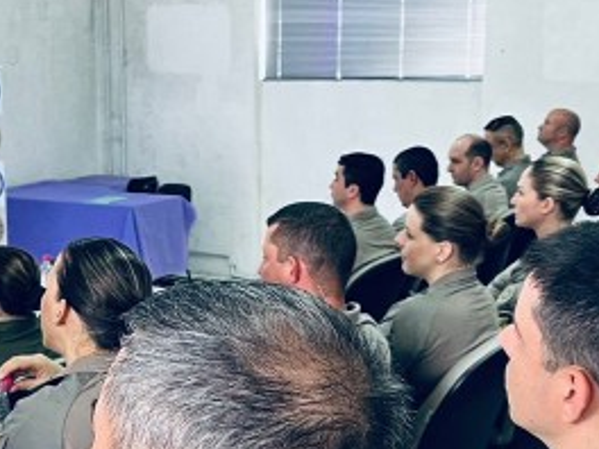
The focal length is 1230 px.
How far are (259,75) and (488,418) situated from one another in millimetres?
5979

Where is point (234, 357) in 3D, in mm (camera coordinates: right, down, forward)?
(-50, 103, 950)

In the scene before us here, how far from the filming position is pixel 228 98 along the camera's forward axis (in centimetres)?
913

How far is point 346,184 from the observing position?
583 centimetres

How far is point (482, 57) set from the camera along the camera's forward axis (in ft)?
27.3

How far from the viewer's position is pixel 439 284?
3765mm

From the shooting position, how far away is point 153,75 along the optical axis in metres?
9.39

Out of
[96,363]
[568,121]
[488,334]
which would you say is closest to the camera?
[96,363]

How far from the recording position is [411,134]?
8.57 meters

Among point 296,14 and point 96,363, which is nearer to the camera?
point 96,363

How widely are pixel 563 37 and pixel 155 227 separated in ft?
9.24

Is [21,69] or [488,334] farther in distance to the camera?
[21,69]

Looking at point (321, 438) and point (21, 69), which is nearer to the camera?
point (321, 438)

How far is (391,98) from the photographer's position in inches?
339

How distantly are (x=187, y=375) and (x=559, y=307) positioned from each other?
0.89m

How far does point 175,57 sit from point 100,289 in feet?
22.5

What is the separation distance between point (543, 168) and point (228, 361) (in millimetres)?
4253

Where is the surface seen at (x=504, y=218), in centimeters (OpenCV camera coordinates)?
(96, -2, 596)

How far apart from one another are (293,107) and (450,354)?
549 cm

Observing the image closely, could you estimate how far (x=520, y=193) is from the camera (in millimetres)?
5079

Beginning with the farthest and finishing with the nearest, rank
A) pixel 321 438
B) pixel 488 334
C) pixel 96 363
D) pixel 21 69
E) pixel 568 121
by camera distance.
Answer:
pixel 21 69 → pixel 568 121 → pixel 488 334 → pixel 96 363 → pixel 321 438

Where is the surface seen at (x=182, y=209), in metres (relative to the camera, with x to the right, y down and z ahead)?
(-0.80, -0.10, 8.39)

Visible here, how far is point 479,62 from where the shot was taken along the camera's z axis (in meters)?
8.36
